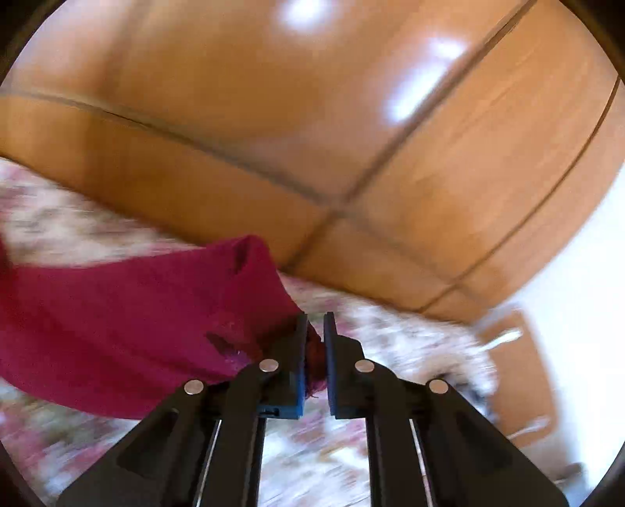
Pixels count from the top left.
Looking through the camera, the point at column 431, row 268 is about 481 millimeters away.
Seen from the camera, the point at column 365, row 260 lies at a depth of 452 millimeters.
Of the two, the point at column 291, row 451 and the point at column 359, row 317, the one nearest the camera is the point at column 291, row 451.
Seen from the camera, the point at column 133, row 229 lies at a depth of 250 millimeters.
